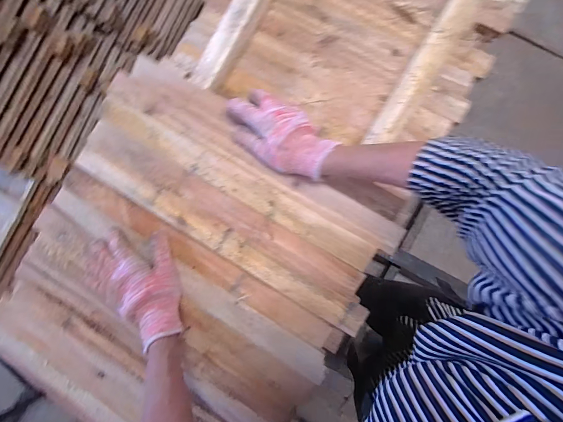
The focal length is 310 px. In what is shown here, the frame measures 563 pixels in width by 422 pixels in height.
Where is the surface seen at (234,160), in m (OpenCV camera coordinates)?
(-0.070, -0.077, 0.466)

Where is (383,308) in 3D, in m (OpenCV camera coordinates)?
(0.258, 0.244, 0.790)

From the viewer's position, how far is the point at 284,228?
455 mm

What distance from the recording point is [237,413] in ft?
1.50

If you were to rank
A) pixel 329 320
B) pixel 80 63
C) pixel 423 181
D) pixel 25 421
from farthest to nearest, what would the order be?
pixel 25 421 → pixel 80 63 → pixel 329 320 → pixel 423 181

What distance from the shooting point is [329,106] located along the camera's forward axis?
541 millimetres

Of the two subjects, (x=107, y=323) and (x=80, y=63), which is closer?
(x=107, y=323)

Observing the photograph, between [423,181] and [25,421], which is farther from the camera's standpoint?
[25,421]

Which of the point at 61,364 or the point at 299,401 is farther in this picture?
the point at 61,364

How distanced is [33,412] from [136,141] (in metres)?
1.74

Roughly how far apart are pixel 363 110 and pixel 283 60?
16.7cm

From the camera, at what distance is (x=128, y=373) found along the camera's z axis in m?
0.48

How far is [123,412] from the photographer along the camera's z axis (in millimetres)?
470

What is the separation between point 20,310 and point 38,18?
2.344ft

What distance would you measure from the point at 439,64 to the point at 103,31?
0.97 m

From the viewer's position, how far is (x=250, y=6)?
0.52 metres

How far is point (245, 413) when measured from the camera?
458mm

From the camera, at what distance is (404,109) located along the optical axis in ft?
1.58

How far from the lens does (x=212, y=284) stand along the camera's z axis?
46.6 cm

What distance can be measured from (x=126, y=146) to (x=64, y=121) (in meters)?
0.67

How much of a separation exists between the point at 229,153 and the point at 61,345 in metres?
0.41

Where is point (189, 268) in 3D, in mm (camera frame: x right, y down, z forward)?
(-139, 87, 473)

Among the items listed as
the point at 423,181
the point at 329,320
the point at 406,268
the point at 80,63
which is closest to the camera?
the point at 423,181
